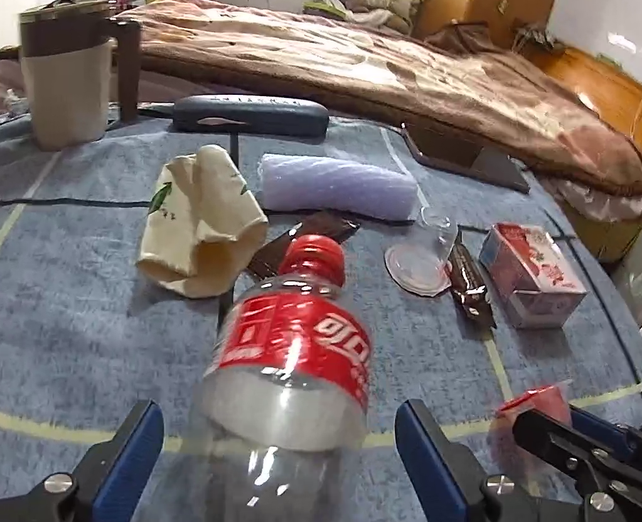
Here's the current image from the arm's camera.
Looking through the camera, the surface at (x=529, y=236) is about 25.8 centimetres away.
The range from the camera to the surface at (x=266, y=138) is 33.5 centimetres.
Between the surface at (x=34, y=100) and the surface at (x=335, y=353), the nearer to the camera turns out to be the surface at (x=335, y=353).
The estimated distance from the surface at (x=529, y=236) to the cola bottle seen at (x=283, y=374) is 23.1 centimetres.
